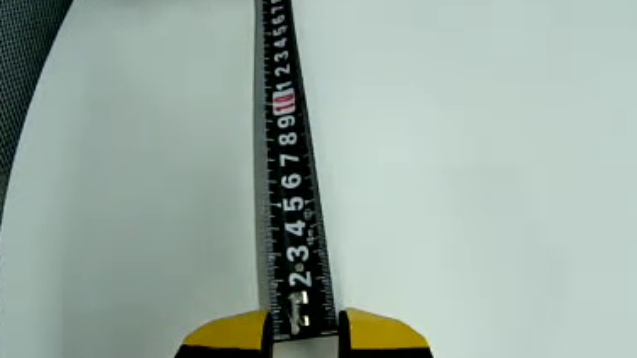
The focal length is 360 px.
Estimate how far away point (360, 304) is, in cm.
13.3
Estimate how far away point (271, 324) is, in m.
0.10
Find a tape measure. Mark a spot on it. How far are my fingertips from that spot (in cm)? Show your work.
Where the fingertips would meet: at (317, 296), depth ≈ 12.5 cm
Tape measure: at (299, 296), depth ≈ 11.4 cm
Forward = object depth - fingertip depth = 11.4 - 12.5 = -1.1 cm
Right of the fingertips ≈ -0.7 cm
Down from the fingertips ≈ -0.6 cm
Straight-line distance = sqrt(forward^2 + right^2 + down^2) = sqrt((-1.1)^2 + (-0.7)^2 + (-0.6)^2) = 1.4 cm
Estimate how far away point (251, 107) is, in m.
0.18
